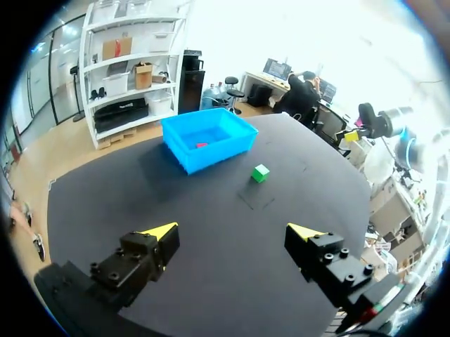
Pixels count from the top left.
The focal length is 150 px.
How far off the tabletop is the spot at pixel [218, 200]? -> 0.0 cm.
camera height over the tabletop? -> 25.8 cm.
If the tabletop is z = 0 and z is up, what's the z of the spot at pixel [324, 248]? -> 20.2 cm.
